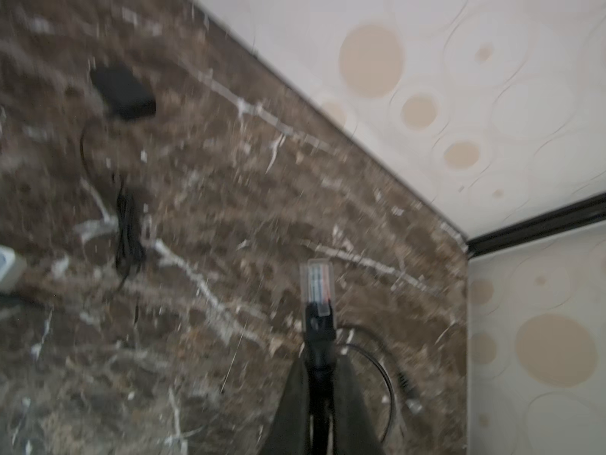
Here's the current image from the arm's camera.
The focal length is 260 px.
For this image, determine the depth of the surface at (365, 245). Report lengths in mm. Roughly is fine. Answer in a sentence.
The z-distance from the camera to the surface at (365, 245) is 389 mm.
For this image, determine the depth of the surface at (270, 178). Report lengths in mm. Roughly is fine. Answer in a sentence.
The z-distance from the camera to the surface at (270, 178) is 352 mm.
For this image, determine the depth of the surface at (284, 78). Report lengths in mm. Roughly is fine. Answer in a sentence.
The z-distance from the camera to the surface at (284, 78) is 458 mm.
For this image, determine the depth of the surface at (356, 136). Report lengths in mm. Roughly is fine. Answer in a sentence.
The z-distance from the camera to the surface at (356, 136) is 489 mm.
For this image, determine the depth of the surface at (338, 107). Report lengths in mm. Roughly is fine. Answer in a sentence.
The z-distance from the camera to the surface at (338, 107) is 468 mm.
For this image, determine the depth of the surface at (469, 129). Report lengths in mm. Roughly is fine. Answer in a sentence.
The z-distance from the camera to the surface at (469, 129) is 404 mm.
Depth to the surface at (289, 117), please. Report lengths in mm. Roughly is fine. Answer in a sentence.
The surface at (289, 117) has a depth from the camera of 408 mm.
